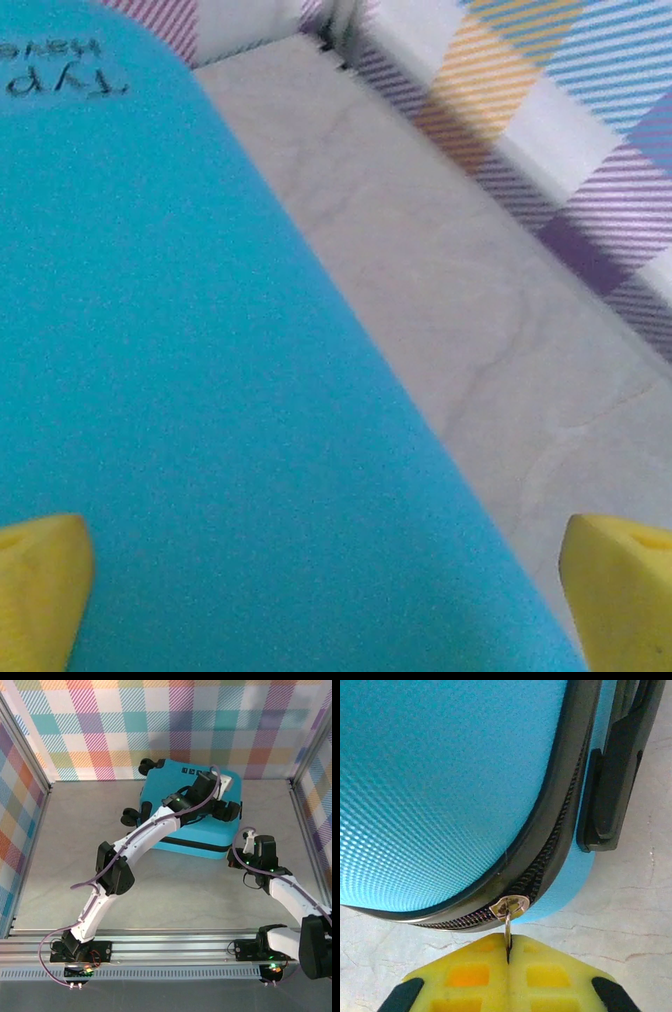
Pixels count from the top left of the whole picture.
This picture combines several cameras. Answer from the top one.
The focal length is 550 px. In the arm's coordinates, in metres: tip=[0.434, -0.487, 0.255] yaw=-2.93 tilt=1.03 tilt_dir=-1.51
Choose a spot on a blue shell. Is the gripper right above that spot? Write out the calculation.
Blue shell: pixel (93, 351)
Where the gripper would land: (308, 560)
Gap right in the image ≈ -0.046 m
Gap up in the image ≈ 0.041 m
Image right, in the arm's axes = (cos(yaw), sin(yaw)) = (cos(-2.93), sin(-2.93)) = (-0.978, -0.210)
Image up, in the arm's axes = (-sin(yaw), cos(yaw)) = (0.210, -0.978)
Move = gap right * image right + gap up * image up = -0.046 * (-0.978, -0.210) + 0.041 * (0.210, -0.978) = (0.054, -0.030) m
Goal = tip + move = (0.434, -0.487) + (0.054, -0.030) = (0.488, -0.517) m
Length of the move = sqrt(0.054^2 + (-0.030)^2) = 0.062 m
Lined up (within 0.02 m)? 0.062 >= 0.02, so no
